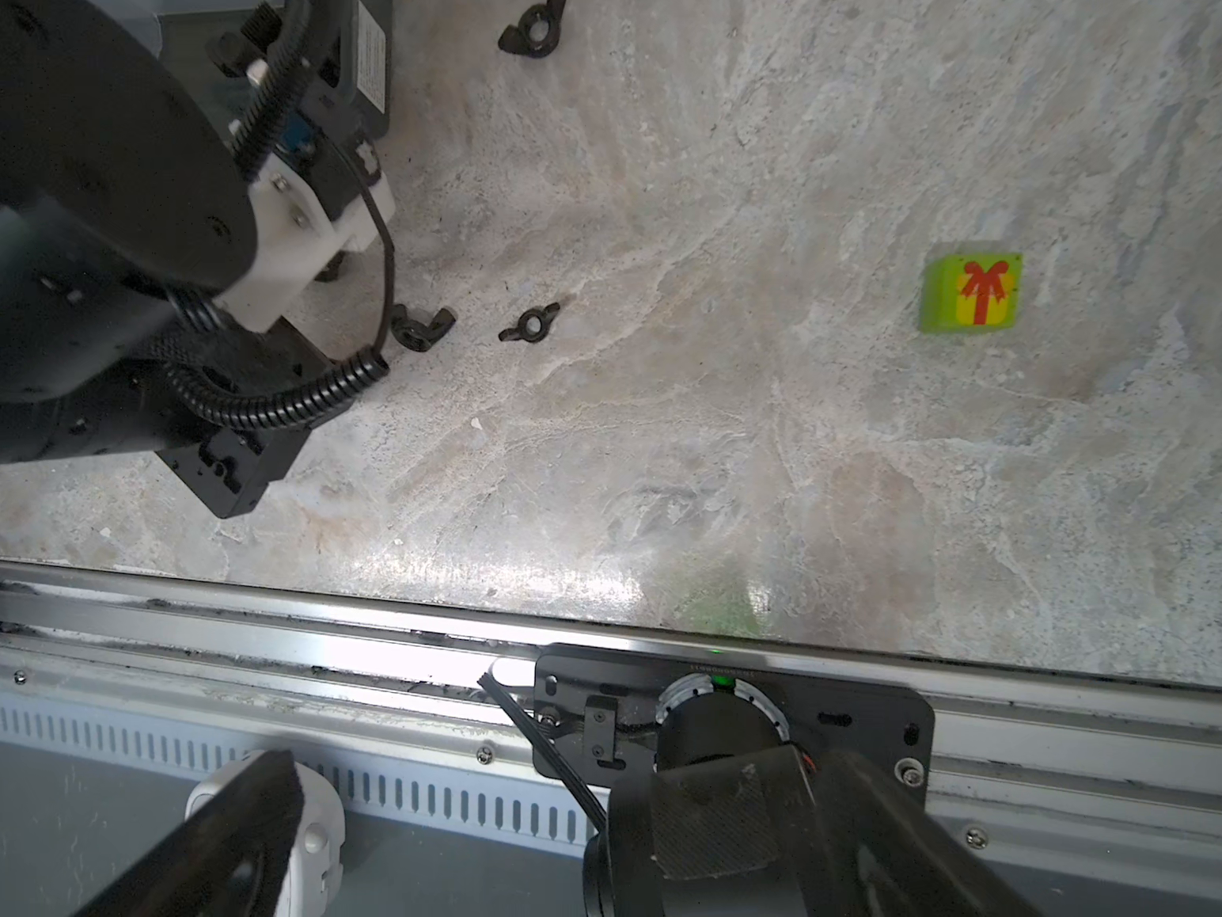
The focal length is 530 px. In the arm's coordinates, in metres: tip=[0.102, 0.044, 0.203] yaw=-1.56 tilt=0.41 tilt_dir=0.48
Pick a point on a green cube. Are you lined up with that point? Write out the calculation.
Green cube: at (971, 294)
Spot straight below the gripper: (635, 526)
Gap right in the image ≈ 0.143 m
Gap up in the image ≈ 0.106 m
Image right, in the arm's axes = (cos(yaw), sin(yaw)) = (cos(-1.56), sin(-1.56)) = (0.011, -1.000)
Image up, in the arm's axes = (-sin(yaw), cos(yaw)) = (1.000, 0.011)
Move = gap right × image right + gap up × image up = 0.143 × (0.011, -1.000) + 0.106 × (1.000, 0.011) = (0.108, -0.142) m
Goal = tip + move = (0.102, 0.044) + (0.108, -0.142) = (0.210, -0.098) m
Length of the move = √(0.108² + (-0.142)²) = 0.178 m
Lined up (within 0.02 m)? 0.178 ≥ 0.02, so no
